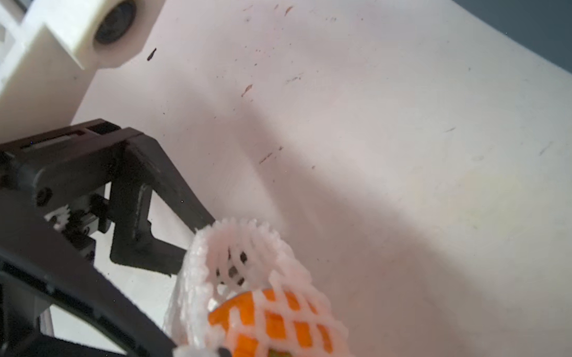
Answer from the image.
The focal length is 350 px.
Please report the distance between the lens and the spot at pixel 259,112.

Around 240 mm.

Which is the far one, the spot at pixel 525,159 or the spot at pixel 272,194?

My answer is the spot at pixel 272,194.

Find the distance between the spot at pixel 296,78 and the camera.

237 mm from the camera.

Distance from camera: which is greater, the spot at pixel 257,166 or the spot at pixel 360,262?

Probably the spot at pixel 257,166.

